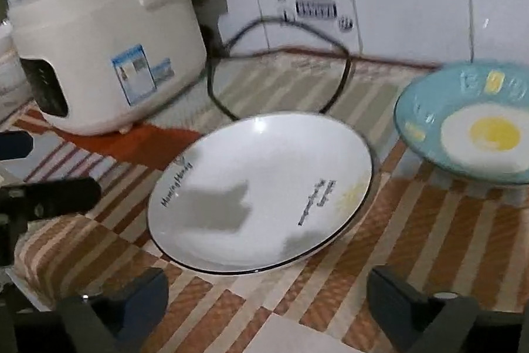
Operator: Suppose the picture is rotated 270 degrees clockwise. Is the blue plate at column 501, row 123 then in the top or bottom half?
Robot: top
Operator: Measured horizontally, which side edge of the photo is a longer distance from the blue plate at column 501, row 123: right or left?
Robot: left
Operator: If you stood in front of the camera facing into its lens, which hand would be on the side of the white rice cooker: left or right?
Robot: right
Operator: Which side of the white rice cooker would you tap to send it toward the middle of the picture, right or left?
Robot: left
